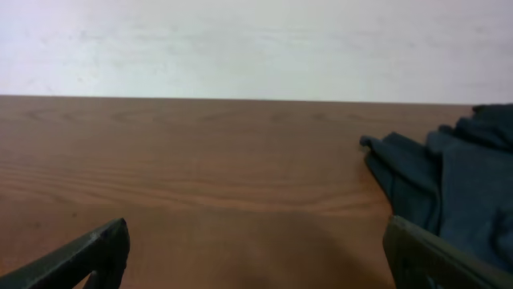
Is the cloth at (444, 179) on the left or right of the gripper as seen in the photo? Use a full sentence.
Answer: To reach the cloth at (444, 179), the hand has to go right.
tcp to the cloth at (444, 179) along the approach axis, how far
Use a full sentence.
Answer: The cloth at (444, 179) lies ahead of the gripper tips, along the gripper axis, by 20.0 centimetres.
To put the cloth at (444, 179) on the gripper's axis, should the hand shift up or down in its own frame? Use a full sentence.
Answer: In gripper coordinates, pointing straight at the cloth at (444, 179) requires the gripper to move down.
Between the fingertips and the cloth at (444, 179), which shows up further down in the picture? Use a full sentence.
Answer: In the picture, the fingertips appear further down.
